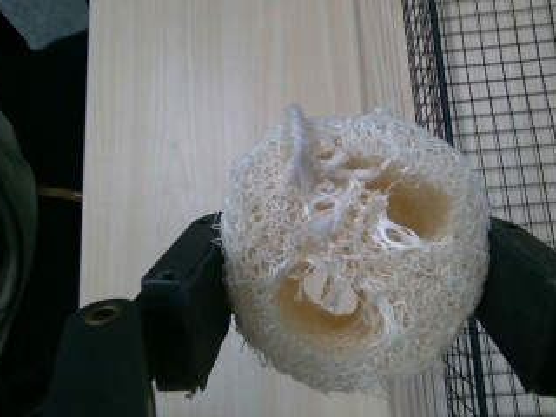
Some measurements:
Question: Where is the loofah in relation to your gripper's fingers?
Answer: Between the two fingers

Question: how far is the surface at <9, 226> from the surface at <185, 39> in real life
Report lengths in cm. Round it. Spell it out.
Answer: Twenty-three centimetres

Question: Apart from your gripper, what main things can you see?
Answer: A loofah, a black wire basket and a wooden surface

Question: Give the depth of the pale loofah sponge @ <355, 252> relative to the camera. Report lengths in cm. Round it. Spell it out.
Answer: Eight centimetres

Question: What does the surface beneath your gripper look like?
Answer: Light-coloured wood

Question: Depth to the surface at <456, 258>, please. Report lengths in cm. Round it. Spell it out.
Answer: Seven centimetres

